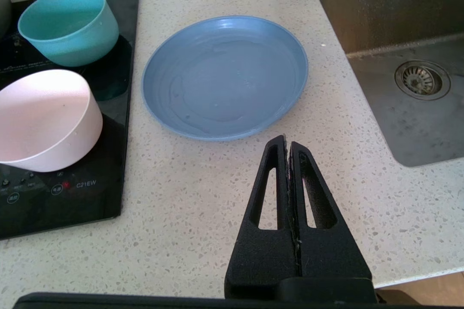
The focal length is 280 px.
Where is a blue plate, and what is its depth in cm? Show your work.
Pixel: (227, 69)
Endpoints: (143, 97), (306, 59)
Size in the image = √((306 − 143)² + (97 − 59)²) = 167 px
Real size ≈ 19.7 cm
Depth = focal length × real size ÷ size in the image = 280 × 19.7 ÷ 167 = 33.0 cm
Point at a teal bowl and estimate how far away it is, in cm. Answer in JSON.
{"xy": [52, 24], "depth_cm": 39.4}
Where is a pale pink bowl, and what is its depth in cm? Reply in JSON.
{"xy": [42, 117], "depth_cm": 33.1}
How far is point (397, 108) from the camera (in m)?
0.595
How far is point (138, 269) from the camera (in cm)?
25.4
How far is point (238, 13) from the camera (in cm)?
43.0
